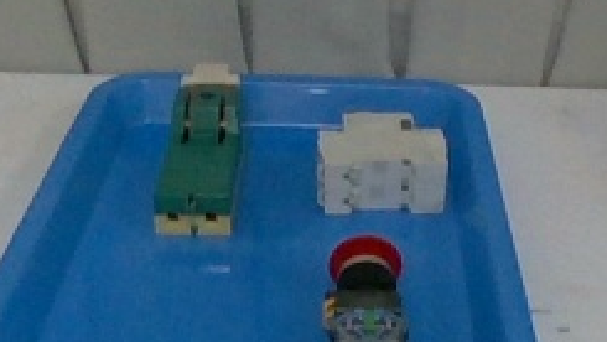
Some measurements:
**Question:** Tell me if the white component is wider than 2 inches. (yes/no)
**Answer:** Yes.

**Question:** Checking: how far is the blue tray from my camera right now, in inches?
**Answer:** 20 inches.

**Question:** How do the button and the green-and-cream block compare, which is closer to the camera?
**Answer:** The button.

